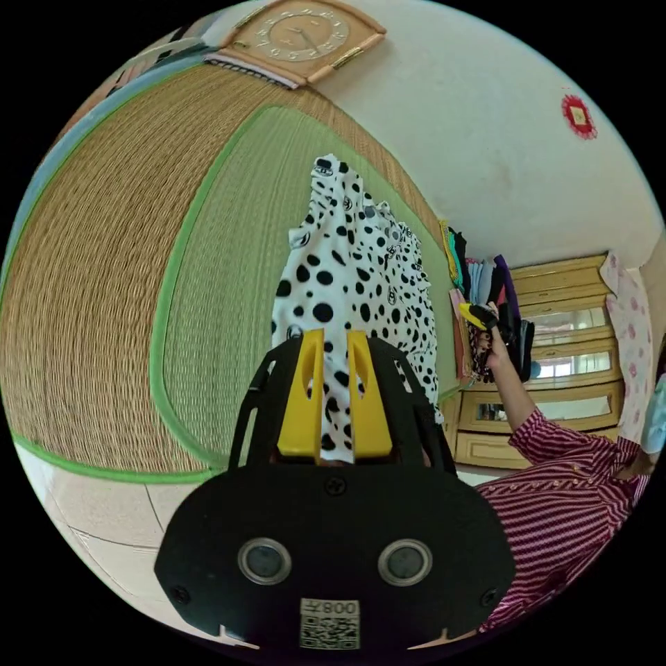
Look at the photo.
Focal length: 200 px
Do you think the point at (481, 250) or the point at (277, 234) is closer to the camera?
point at (277, 234)
Do you think the point at (461, 375) or the point at (229, 320) is closer to the camera?
point at (229, 320)
Do you think the point at (292, 310) or the point at (509, 282) is closer to the camera?
point at (292, 310)
Say the depth of the point at (402, 200). Use mm. No need to be exact.
625
